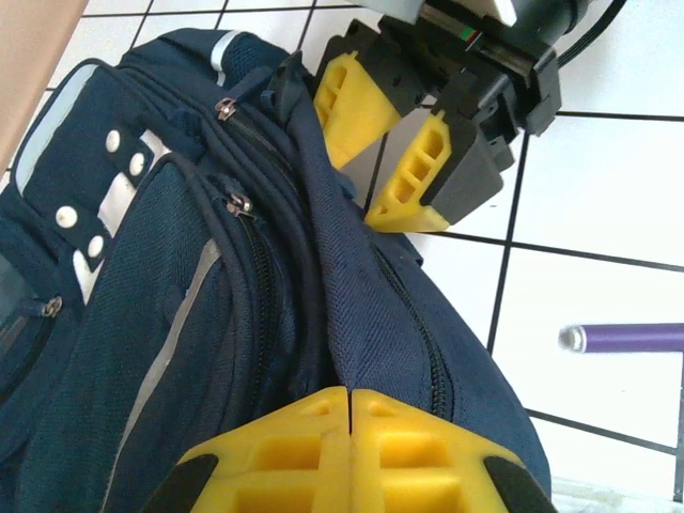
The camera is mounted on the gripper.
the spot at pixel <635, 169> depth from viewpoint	26.3 cm
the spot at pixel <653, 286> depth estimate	24.1 cm
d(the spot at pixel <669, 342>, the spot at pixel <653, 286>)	3.2 cm
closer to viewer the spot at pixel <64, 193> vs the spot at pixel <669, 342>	the spot at pixel <669, 342>
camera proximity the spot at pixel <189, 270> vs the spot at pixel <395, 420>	the spot at pixel <395, 420>
